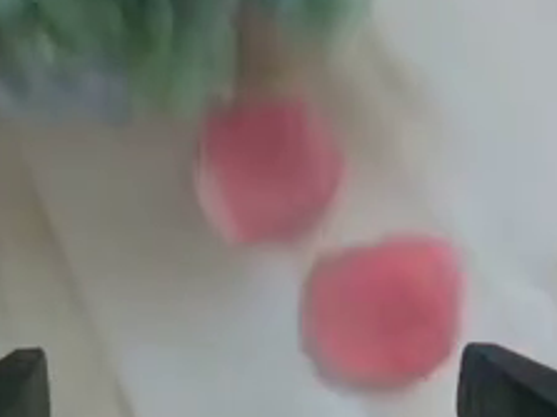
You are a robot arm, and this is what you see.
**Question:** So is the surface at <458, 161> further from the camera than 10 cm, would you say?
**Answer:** yes

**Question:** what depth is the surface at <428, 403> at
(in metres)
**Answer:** 0.167

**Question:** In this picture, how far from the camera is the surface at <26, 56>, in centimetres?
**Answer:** 10.1

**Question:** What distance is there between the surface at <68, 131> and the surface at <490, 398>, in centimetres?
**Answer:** 12.3

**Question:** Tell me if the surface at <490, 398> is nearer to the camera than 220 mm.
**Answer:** yes

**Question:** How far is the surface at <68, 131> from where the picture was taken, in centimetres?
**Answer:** 18.8

